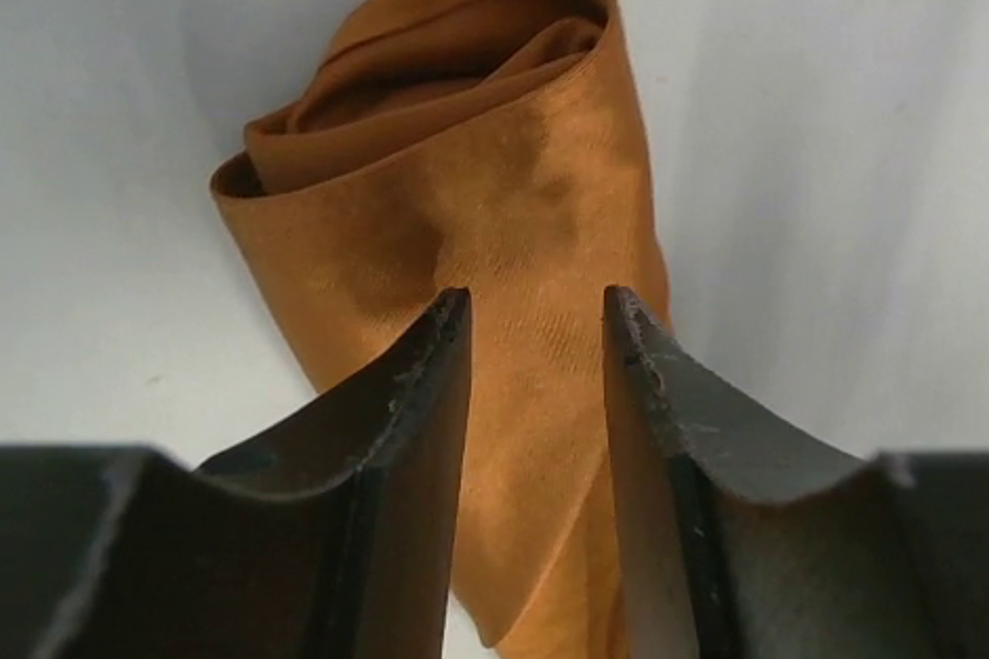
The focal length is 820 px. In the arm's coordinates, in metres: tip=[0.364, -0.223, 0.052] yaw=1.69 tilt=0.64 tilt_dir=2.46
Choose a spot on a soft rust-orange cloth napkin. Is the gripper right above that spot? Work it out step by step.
Soft rust-orange cloth napkin: pixel (459, 148)
Where the gripper would land: (505, 276)
Offset right in the image ≈ -0.009 m
Offset up in the image ≈ 0.029 m
Image right, in the arm's axes = (cos(yaw), sin(yaw)) = (cos(1.69), sin(1.69)) = (-0.119, 0.993)
Image up, in the arm's axes = (-sin(yaw), cos(yaw)) = (-0.993, -0.119)
Move = offset right × image right + offset up × image up = -0.009 × (-0.119, 0.993) + 0.029 × (-0.993, -0.119) = (-0.028, -0.012) m
Target = tip + move = (0.364, -0.223) + (-0.028, -0.012) = (0.336, -0.235) m
Distance to move = √((-0.028)² + (-0.012)²) = 0.030 m
Lined up (within 0.02 m)? 0.030 ≥ 0.02, so no
